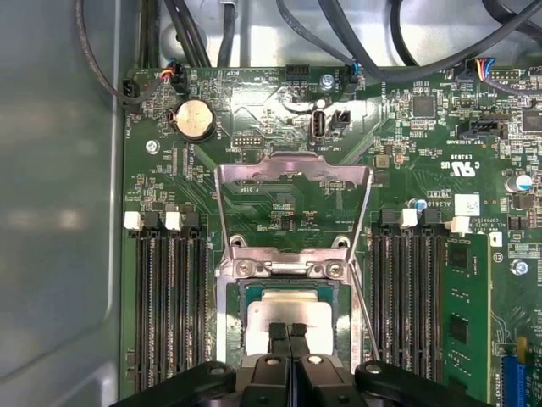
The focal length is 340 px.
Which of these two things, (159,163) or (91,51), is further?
(159,163)

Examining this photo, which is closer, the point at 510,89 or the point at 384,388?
the point at 384,388

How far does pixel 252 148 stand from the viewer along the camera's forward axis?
0.181 meters

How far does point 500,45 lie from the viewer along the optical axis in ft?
0.625

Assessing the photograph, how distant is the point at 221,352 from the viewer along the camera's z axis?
0.175 m

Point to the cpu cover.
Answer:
[292,168]

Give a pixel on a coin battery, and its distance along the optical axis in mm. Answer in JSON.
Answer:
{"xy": [193, 119], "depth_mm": 177}

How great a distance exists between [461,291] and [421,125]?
0.285 ft

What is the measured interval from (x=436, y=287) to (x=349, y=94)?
0.111 meters

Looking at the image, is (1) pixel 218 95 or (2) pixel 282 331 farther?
(1) pixel 218 95

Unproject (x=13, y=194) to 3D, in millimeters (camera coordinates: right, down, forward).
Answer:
(-85, -4, 111)

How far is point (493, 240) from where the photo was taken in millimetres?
175

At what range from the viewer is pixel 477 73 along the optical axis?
0.539 ft

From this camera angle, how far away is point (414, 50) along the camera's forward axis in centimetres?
19.4

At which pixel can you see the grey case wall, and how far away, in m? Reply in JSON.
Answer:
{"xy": [59, 213], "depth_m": 0.135}

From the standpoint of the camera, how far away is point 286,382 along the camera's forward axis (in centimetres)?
10.0

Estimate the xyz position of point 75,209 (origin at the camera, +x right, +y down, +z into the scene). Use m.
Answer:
(-0.084, 0.001, 0.145)

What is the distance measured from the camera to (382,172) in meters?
0.178

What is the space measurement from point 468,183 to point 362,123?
0.065 m

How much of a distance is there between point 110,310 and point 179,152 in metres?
0.091
